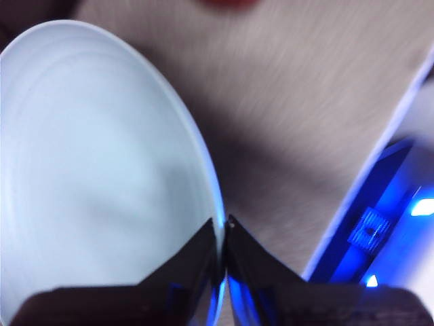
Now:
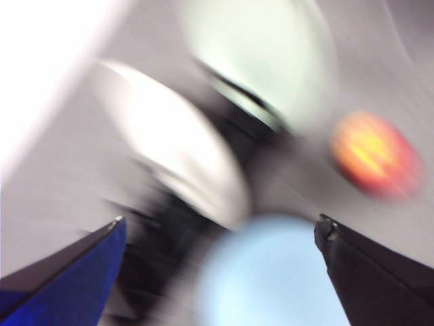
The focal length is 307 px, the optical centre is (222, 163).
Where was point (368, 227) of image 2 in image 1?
[230, 65]
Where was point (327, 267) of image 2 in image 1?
on the gripper
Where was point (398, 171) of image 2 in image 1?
out of view
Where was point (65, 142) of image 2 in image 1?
out of view
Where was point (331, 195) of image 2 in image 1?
[175, 30]
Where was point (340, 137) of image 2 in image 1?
out of view
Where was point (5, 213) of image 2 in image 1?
out of view
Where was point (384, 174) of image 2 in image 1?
out of view
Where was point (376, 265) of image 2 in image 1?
on the gripper
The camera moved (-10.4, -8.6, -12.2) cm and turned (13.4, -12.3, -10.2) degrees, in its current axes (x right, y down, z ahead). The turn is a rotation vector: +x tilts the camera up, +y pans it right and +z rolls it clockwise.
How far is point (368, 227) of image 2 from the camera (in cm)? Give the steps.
Same point in image 1: (230, 65)
Lens distortion: small
With the camera's turn undone = (230, 65) rotated by (-13.4, 12.3, 10.2) degrees = (306, 147)
Shift in y = 147 - 227 = -80 px
Pixels from centre = 147 - 163 = -16 px
Depth = (focal length * move down - pixels from centre * move ahead) / shift = (307 * (-8.6) - (-16) * (-12.2)) / (-80) = (-2640.2 - 195.2) / (-80) = -2835.4 / (-80) = 35.4 cm
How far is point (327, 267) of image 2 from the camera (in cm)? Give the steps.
Same point in image 1: it moves with the camera, so can't triangulate
Estimated depth ≈ 8.9 cm
